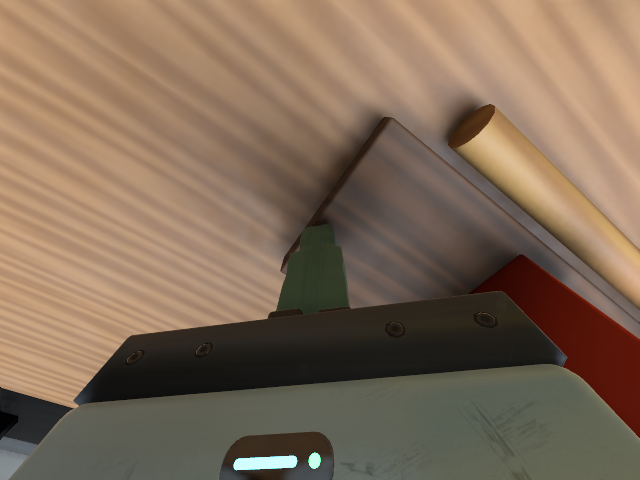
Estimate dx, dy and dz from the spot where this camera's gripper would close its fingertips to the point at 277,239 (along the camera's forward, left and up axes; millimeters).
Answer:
(25, 33, 0)

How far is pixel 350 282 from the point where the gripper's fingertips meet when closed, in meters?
0.043

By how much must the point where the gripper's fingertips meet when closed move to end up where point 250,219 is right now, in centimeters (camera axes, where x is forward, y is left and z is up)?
(1.7, 5.1, 1.4)

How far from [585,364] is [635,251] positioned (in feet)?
0.345

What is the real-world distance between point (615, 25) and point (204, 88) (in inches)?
8.36

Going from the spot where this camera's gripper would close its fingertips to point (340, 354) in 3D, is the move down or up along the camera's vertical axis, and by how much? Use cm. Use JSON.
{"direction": "down", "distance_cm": 2.7}

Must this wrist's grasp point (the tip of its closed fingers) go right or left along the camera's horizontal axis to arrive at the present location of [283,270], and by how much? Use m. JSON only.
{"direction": "left", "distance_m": 0.026}

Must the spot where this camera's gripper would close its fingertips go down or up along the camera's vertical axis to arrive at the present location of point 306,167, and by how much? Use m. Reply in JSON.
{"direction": "up", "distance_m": 0.046}

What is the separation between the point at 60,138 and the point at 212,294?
0.145 m

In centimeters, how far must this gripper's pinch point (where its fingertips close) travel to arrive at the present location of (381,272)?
5.2

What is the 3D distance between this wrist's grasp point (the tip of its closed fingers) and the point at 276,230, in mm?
39

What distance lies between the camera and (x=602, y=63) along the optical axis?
4.77 inches

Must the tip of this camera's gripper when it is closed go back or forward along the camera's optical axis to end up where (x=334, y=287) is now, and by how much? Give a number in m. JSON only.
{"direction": "back", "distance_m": 0.060}

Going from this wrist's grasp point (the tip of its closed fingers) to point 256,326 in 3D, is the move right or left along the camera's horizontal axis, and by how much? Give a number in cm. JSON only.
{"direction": "left", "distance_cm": 1.8}

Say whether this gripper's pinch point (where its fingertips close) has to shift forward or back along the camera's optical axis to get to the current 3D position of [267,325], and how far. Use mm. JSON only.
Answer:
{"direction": "back", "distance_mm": 87}

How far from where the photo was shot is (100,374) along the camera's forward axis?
0.203 feet

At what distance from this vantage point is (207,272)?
194 mm

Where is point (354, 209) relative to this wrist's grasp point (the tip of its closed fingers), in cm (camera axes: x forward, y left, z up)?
(-1.0, -2.1, 1.8)

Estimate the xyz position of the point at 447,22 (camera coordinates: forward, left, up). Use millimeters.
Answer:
(115, -63, 108)

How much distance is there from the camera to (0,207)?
170mm
